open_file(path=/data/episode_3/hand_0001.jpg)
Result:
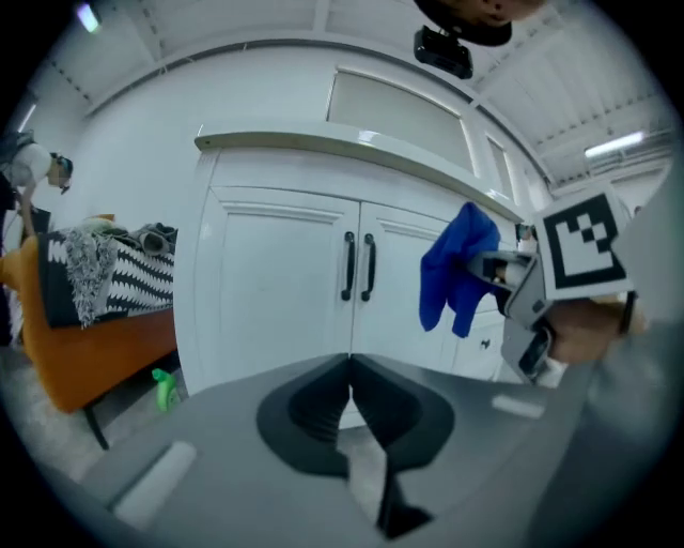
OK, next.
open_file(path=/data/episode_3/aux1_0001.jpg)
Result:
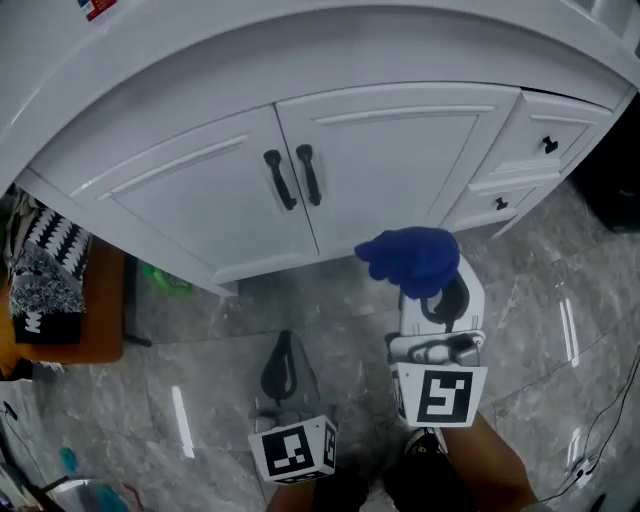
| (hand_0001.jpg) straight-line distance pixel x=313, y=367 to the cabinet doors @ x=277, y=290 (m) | 0.202 |
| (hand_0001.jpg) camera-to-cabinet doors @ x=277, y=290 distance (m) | 0.258 |
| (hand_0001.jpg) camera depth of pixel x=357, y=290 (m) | 0.287 |
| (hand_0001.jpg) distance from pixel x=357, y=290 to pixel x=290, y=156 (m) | 0.287 |
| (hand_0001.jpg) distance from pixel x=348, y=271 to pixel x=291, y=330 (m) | 0.143 |
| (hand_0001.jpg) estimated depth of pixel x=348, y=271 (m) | 0.280 |
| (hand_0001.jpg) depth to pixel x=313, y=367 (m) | 0.082 |
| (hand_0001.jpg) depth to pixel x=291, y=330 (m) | 0.261 |
